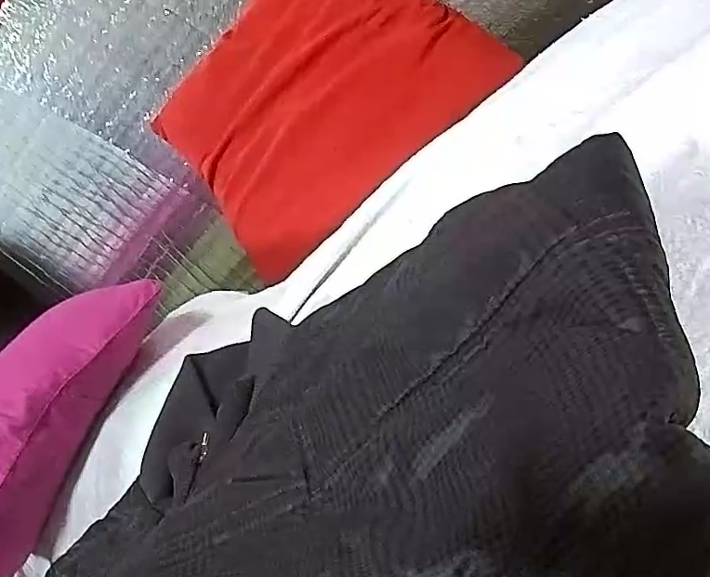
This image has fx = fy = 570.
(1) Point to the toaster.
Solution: I can't answer that: there isn't a toaster in the photo.
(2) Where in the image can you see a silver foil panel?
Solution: (134, 19)
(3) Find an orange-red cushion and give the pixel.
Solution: (319, 85)
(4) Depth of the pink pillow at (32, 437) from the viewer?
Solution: I'd estimate 0.432m.
